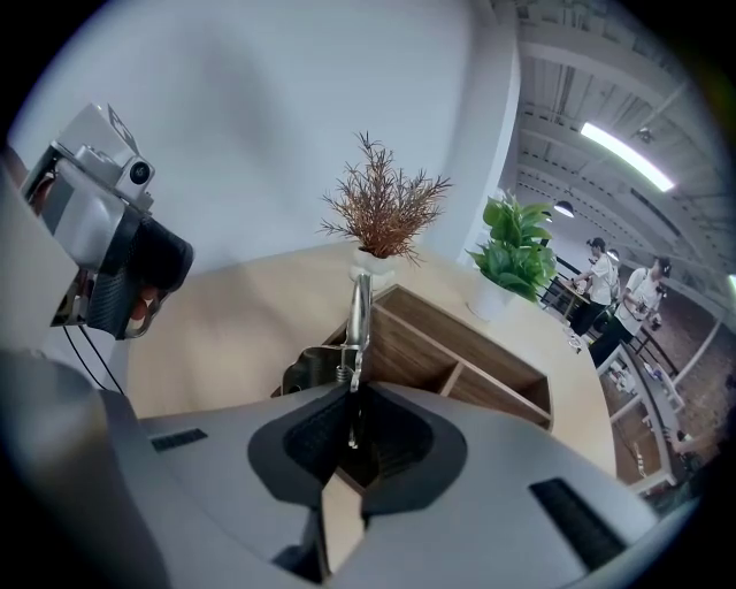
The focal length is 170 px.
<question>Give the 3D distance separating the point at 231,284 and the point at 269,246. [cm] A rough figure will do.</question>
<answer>18</answer>
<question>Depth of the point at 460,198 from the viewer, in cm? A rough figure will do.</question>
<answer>99</answer>
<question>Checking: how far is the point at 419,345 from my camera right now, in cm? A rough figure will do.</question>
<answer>14</answer>
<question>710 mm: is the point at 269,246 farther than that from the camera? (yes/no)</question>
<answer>No</answer>
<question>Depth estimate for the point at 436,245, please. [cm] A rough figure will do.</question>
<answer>120</answer>
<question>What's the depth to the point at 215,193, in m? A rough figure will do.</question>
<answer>0.29</answer>
